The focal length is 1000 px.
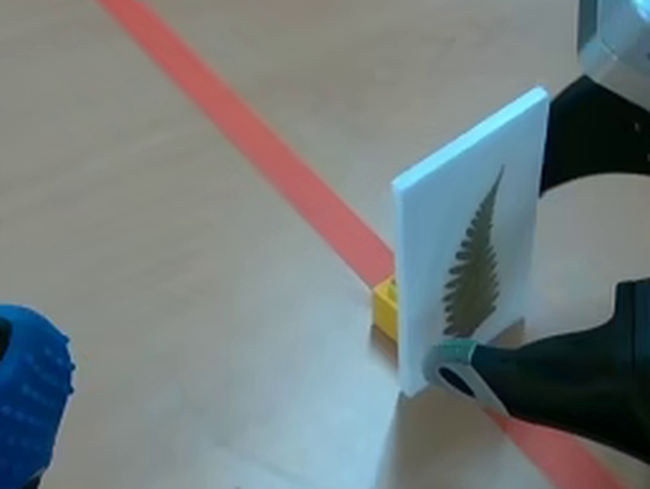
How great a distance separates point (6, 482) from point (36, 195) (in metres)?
0.349

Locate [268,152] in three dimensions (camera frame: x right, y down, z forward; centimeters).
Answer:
(-2.5, -4.1, 45.7)

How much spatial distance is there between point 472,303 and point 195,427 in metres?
0.109

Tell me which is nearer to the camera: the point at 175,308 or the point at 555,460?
the point at 555,460

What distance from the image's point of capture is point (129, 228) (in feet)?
1.394

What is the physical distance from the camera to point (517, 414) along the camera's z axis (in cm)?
29.2

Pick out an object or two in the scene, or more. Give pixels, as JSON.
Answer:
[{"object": "small yellow block", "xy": [389, 308]}]

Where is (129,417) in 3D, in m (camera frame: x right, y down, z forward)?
(-0.070, 0.063, 0.361)

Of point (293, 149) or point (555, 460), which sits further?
point (293, 149)

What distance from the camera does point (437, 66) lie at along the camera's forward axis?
0.501 m

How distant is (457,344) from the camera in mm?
315

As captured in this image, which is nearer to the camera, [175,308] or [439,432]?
[439,432]

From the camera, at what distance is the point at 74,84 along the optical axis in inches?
19.28

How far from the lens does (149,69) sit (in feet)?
1.633

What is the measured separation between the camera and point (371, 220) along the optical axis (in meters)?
0.427

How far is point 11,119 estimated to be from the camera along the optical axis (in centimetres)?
47.2

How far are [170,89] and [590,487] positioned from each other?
27.4 cm

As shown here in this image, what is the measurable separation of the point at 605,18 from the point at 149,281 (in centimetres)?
22.7
